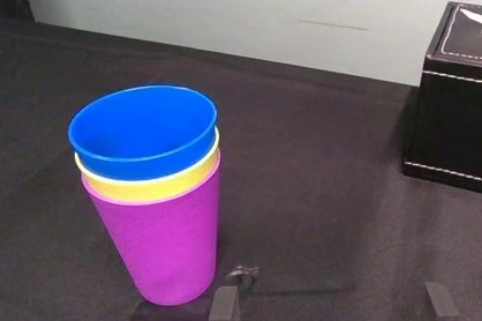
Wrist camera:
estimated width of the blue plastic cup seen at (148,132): 5.9 cm
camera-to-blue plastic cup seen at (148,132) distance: 22.8 cm
